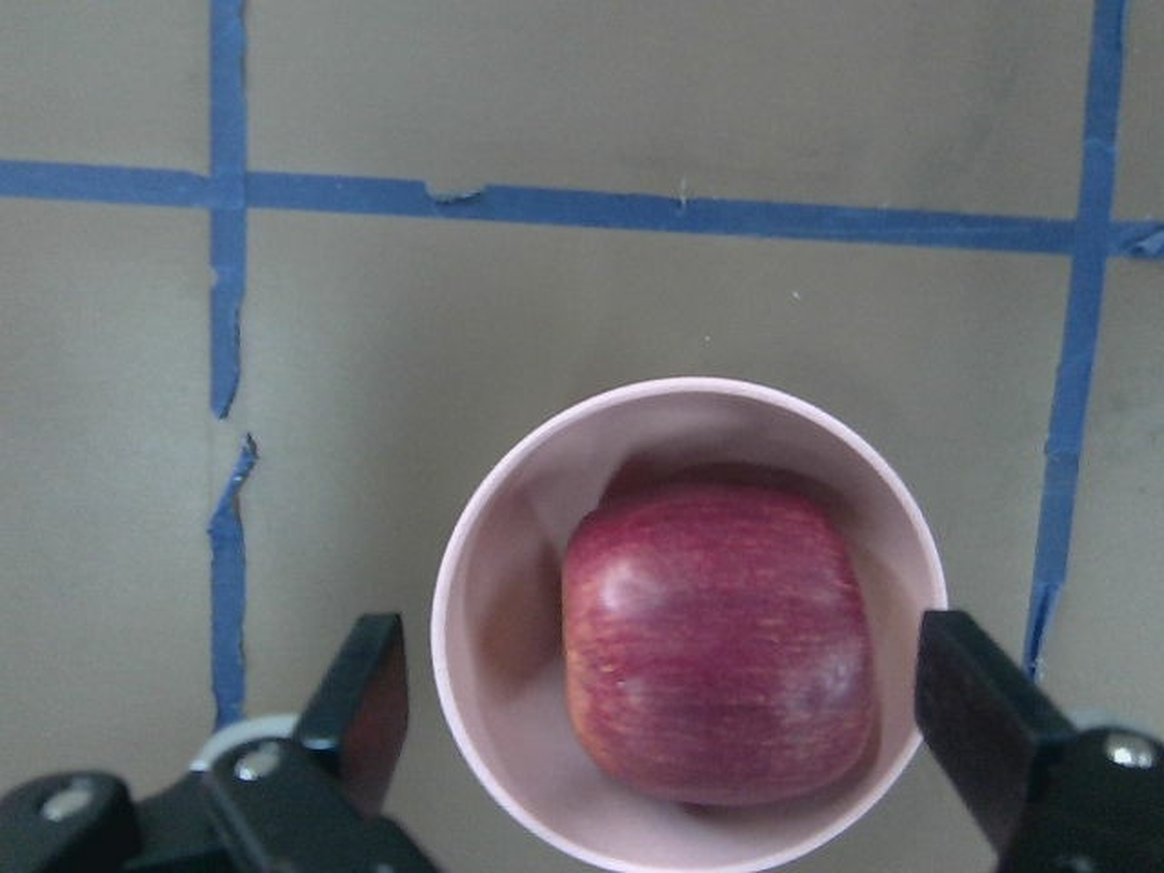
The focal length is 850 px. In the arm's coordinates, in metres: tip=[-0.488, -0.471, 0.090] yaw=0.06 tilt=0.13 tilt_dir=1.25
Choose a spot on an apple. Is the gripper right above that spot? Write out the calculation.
Apple: at (717, 644)
Going straight down, the gripper lands at: (647, 604)
Error right in the picture ≈ 0.014 m
Error up in the picture ≈ -0.009 m
Picture right, in the arm's axes = (cos(yaw), sin(yaw)) = (cos(0.06), sin(0.06)) = (0.998, 0.060)
Picture up, in the arm's axes = (-sin(yaw), cos(yaw)) = (-0.060, 0.998)
Move = error right × picture right + error up × picture up = 0.014 × (0.998, 0.060) + (-0.009) × (-0.060, 0.998) = (0.015, -0.008) m
New position = tip + move = (-0.488, -0.471) + (0.015, -0.008) = (-0.473, -0.479) m
Distance to move = √(0.015² + (-0.008)²) = 0.017 m
Lined up (within 0.02 m)? 0.017 < 0.02, so yes
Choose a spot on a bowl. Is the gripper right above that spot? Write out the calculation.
Bowl: at (637, 435)
Going straight down, the gripper lands at: (647, 604)
Error right in the picture ≈ 0.001 m
Error up in the picture ≈ 0.033 m
Picture right, in the arm's axes = (cos(yaw), sin(yaw)) = (cos(0.06), sin(0.06)) = (0.998, 0.060)
Picture up, in the arm's axes = (-sin(yaw), cos(yaw)) = (-0.060, 0.998)
Move = error right × picture right + error up × picture up = 0.001 × (0.998, 0.060) + 0.033 × (-0.060, 0.998) = (-0.001, 0.033) m
New position = tip + move = (-0.488, -0.471) + (-0.001, 0.033) = (-0.489, -0.438) m
Distance to move = √((-0.001)² + 0.033²) = 0.033 m
Lined up (within 0.02 m)? 0.033 ≥ 0.02, so no
